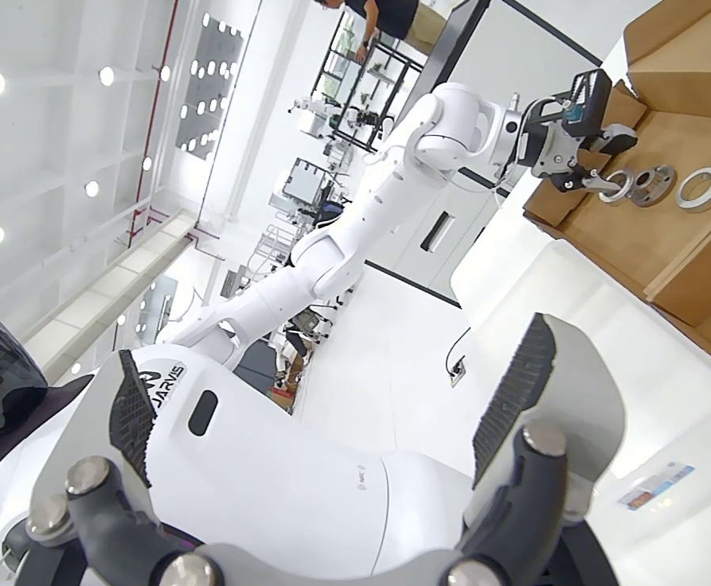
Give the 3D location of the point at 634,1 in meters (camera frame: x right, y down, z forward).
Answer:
(1.333, -1.395, 1.871)

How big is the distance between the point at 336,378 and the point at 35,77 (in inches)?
191.81

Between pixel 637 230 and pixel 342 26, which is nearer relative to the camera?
pixel 637 230

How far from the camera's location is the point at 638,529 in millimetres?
333

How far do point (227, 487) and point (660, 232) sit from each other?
58.4cm

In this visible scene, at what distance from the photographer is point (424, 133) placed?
0.546 metres

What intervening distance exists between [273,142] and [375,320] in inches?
159.89

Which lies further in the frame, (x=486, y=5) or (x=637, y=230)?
(x=486, y=5)

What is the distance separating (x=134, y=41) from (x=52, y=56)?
60.02 inches

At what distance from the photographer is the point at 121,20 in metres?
5.182

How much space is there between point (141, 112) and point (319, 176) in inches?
124.34

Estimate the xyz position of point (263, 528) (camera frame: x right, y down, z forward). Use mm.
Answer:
(-103, 254, 383)

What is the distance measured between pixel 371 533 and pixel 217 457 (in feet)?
0.671

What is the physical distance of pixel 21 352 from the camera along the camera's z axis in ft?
1.488

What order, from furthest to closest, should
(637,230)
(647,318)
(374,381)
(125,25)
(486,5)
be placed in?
(125,25) → (374,381) → (486,5) → (637,230) → (647,318)

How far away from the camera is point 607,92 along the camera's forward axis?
1.471ft

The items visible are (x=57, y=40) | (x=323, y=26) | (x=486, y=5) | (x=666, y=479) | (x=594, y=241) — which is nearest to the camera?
(x=666, y=479)

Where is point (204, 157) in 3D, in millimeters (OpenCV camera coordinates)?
(-2678, -2317, 6678)

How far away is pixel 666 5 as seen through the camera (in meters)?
0.525

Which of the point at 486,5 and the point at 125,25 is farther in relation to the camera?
the point at 125,25

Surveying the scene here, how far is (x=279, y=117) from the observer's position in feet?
21.235

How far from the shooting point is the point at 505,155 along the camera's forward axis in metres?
0.549

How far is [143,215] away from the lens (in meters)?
6.785
